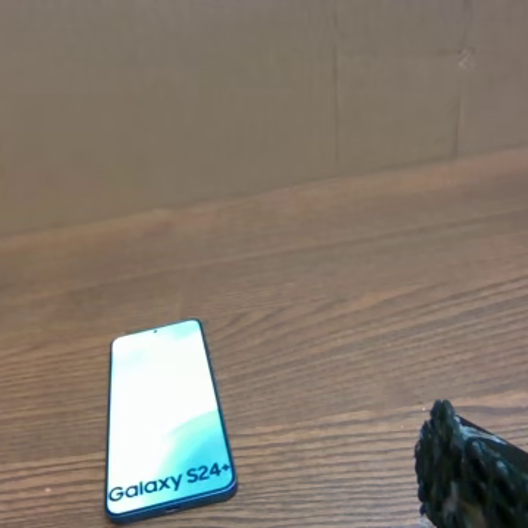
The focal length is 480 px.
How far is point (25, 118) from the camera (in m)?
0.574
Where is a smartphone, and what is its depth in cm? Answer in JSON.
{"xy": [167, 456], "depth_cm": 28.4}
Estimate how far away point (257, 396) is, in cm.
32.2
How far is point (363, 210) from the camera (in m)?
0.522
